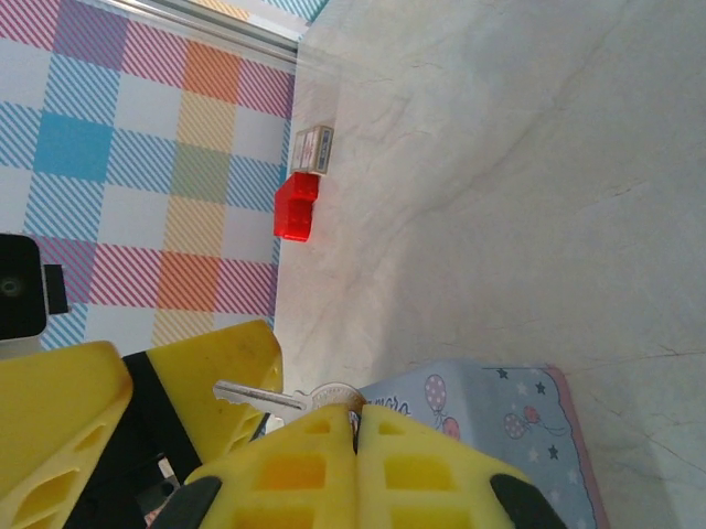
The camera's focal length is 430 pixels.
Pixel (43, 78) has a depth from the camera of 59.8 centimetres.
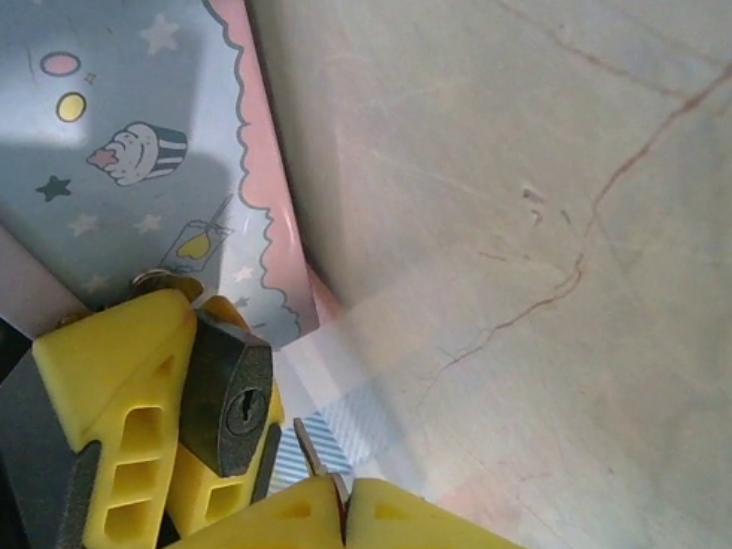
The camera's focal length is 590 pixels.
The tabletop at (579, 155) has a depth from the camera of 5.9 centimetres.
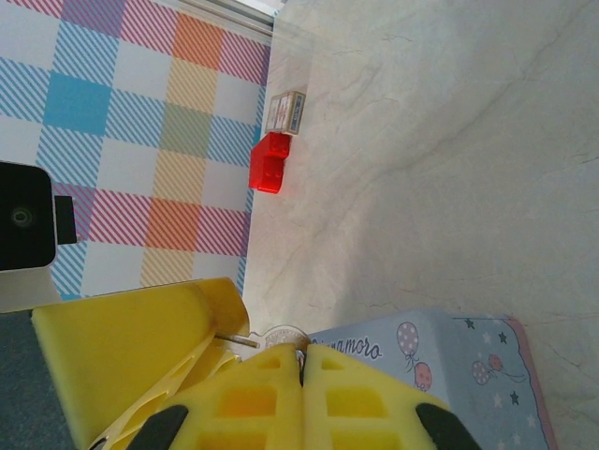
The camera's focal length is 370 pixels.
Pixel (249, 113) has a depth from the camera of 73.1 centimetres.
